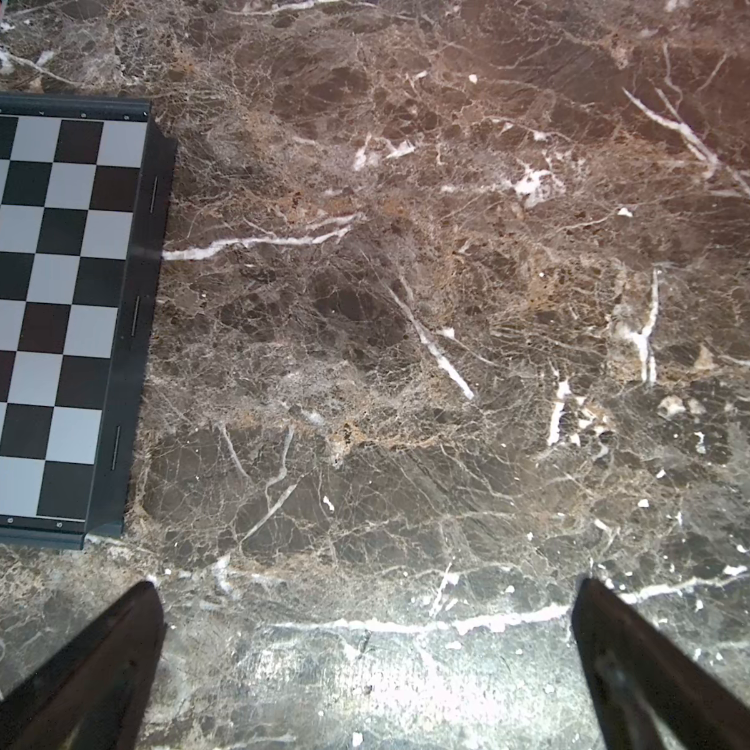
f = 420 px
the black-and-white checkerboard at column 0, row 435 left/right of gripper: Left
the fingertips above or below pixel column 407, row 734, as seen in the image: Above
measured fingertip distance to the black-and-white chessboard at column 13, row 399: 24.2 cm
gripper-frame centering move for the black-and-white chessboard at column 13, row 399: Left: 19.5 cm and down: 3.5 cm
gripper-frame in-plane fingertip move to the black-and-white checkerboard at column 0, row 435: Left: 20.0 cm and down: 5.0 cm
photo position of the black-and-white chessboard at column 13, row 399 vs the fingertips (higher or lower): Higher
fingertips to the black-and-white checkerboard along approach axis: 12.8 cm
